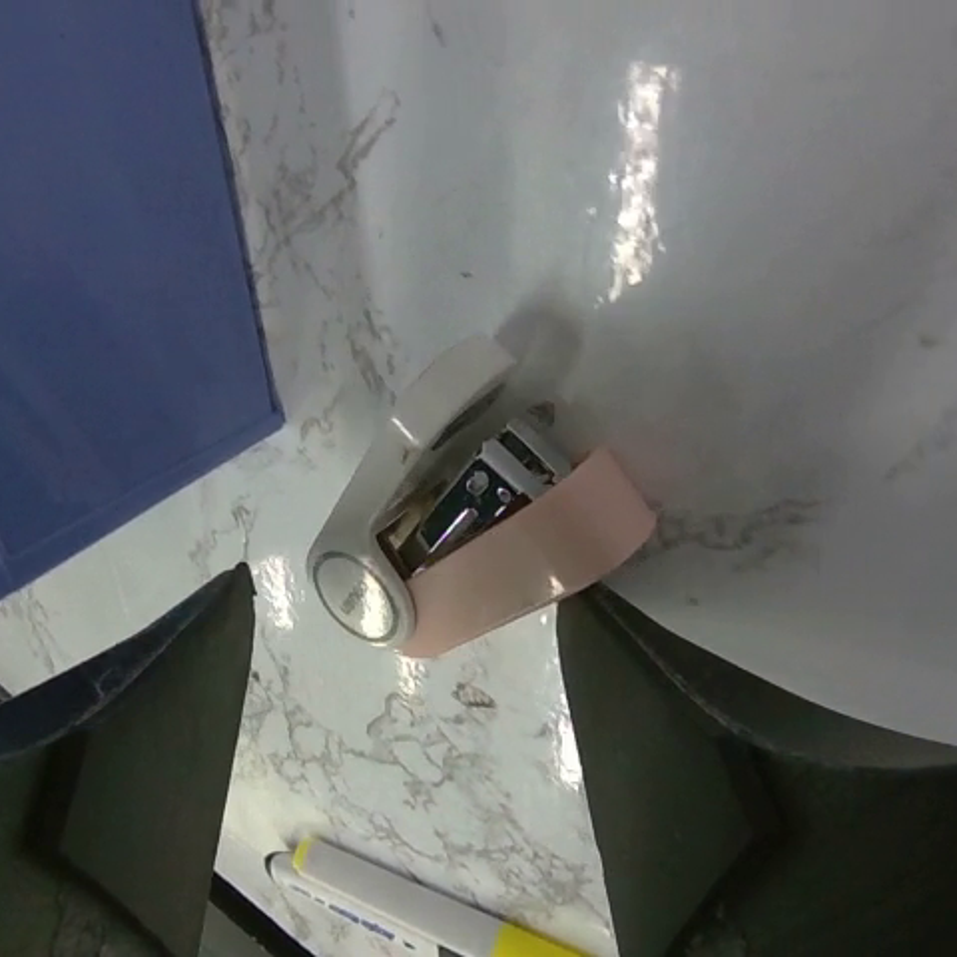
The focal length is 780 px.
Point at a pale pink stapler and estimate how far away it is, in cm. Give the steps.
Pixel: (465, 523)
Edges: (376, 439), (542, 605)
Apparent span = sqrt((542 - 376)^2 + (605 - 439)^2) = 235 px
Real span ≈ 4.0 cm
Distance from the camera = focal length * real span / apparent span = 780 * 4.0 / 235 = 13.3 cm
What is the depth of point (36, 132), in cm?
12.3
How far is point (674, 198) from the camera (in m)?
0.107
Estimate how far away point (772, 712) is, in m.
0.080
